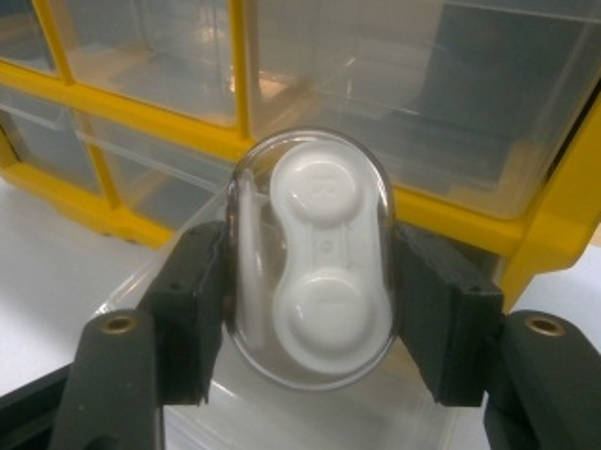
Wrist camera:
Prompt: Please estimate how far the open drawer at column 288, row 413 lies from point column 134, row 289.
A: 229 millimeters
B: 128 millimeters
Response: B: 128 millimeters

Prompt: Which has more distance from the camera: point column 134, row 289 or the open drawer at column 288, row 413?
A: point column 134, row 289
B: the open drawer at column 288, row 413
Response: A: point column 134, row 289

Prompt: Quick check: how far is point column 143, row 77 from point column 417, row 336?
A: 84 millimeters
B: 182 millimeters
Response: B: 182 millimeters

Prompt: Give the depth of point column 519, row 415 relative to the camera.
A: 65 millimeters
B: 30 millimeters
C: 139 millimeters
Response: A: 65 millimeters

